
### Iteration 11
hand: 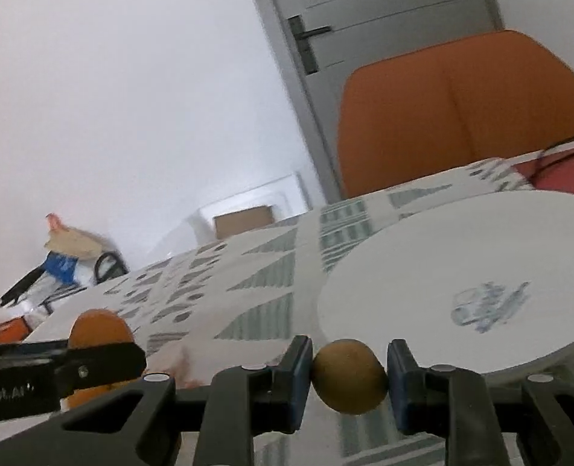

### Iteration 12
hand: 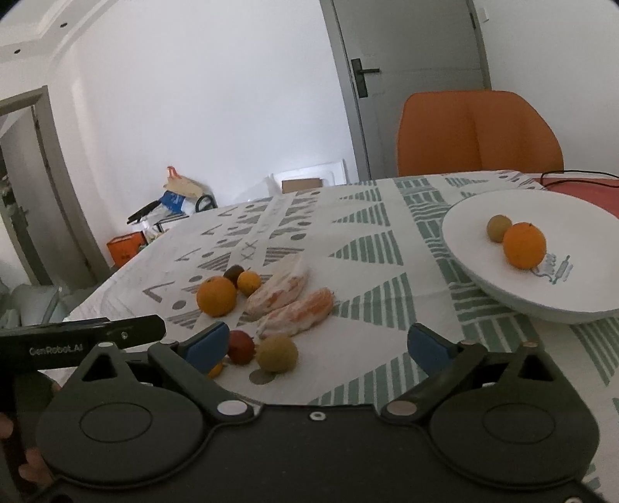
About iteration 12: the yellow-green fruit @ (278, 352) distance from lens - 18 cm
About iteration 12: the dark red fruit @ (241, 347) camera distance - 19 cm
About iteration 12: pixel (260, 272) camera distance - 31 cm
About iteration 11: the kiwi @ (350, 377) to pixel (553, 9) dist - 139 cm
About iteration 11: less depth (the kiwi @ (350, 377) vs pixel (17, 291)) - the kiwi @ (350, 377)
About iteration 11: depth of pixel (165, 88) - 176 cm
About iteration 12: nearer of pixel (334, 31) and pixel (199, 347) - pixel (199, 347)
